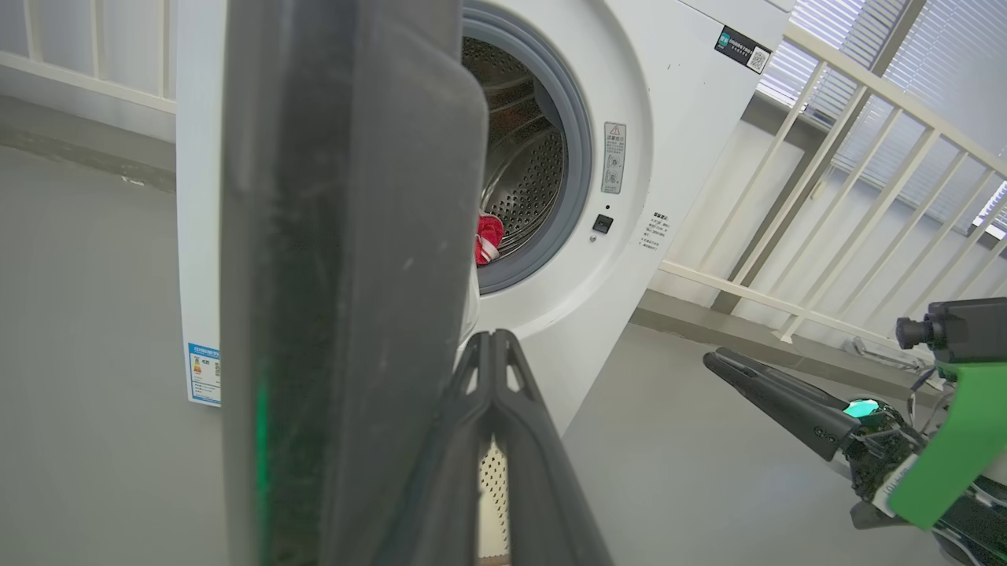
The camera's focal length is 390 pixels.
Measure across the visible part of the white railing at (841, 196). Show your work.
Real size ≈ 75.6 cm
Endpoints: (776, 308), (902, 92)
Size in the image = √((902 − 776)² + (308 − 92)²) = 250 px
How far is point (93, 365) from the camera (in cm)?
55.4
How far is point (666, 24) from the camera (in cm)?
37.7
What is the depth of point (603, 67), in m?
0.402
